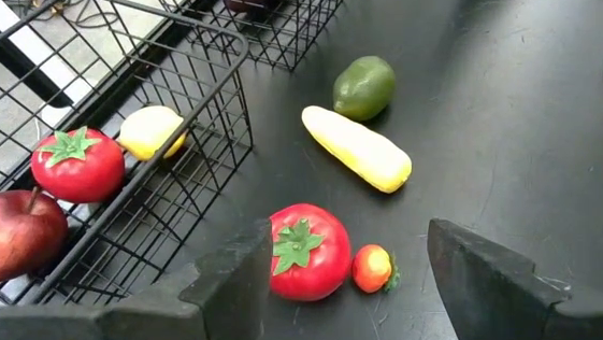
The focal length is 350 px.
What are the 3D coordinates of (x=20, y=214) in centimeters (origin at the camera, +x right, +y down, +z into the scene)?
(-22.6, 3.6, 29.0)

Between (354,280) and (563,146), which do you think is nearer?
(354,280)

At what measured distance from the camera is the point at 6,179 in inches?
14.35

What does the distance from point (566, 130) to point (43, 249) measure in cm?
47.8

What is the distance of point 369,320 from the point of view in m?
0.260

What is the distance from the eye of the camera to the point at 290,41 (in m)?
0.437

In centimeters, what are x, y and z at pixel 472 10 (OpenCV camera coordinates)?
(21.5, -20.1, 42.4)

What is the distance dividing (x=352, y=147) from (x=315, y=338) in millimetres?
156

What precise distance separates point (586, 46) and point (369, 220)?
31.9cm

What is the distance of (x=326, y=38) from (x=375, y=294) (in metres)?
0.314

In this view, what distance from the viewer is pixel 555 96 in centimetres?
33.9

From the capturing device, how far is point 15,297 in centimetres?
31.4

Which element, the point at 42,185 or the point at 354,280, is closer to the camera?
the point at 354,280

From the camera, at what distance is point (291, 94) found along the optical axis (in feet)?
1.299

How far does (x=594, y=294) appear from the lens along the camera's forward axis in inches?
2.30

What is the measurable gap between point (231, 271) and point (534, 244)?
0.285 m

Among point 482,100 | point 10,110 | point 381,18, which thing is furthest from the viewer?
point 10,110

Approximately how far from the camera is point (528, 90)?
34.7 centimetres

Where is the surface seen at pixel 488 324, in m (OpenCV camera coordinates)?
(0.040, 0.033, 0.071)

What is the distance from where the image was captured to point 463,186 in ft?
0.997

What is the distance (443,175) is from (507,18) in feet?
0.794

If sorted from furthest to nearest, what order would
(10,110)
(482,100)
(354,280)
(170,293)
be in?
(10,110), (482,100), (354,280), (170,293)

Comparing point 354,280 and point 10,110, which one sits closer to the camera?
point 354,280
